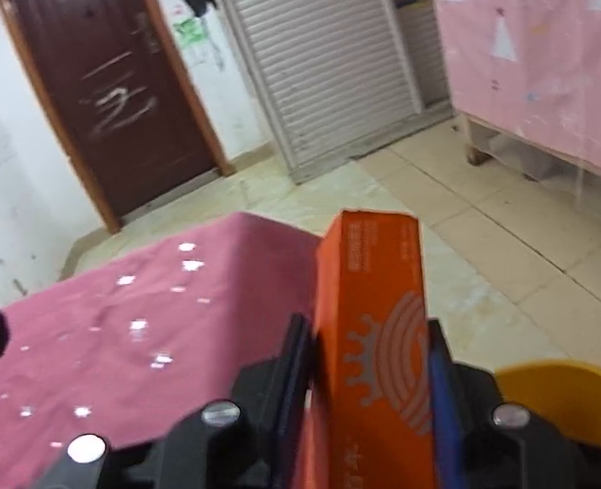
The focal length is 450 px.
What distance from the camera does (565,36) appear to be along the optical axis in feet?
3.167

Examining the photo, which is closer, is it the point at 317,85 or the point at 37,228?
the point at 317,85

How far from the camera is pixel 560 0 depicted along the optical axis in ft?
3.055

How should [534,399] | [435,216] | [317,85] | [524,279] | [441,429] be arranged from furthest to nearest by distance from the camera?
1. [317,85]
2. [435,216]
3. [524,279]
4. [534,399]
5. [441,429]

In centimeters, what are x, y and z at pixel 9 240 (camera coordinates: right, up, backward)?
(-153.0, 0.7, -196.1)

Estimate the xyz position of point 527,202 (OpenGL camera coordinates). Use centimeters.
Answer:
(79.7, 14.6, -142.4)

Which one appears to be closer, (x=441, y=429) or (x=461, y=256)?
(x=441, y=429)

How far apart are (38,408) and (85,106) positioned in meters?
2.592

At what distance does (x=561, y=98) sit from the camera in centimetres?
106.8

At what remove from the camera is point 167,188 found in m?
2.758

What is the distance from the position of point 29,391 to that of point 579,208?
1414mm

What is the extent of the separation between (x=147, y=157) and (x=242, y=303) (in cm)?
258.9

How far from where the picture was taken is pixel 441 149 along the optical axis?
198.3cm

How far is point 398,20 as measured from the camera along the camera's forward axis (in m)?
1.979

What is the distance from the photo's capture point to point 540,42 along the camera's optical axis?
3.475 feet

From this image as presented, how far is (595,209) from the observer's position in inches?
44.19

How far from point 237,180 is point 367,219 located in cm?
256.2

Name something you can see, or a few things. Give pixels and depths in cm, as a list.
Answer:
- yellow bin (573, 387): 26.0 cm
- upright orange box (376, 387): 9.6 cm
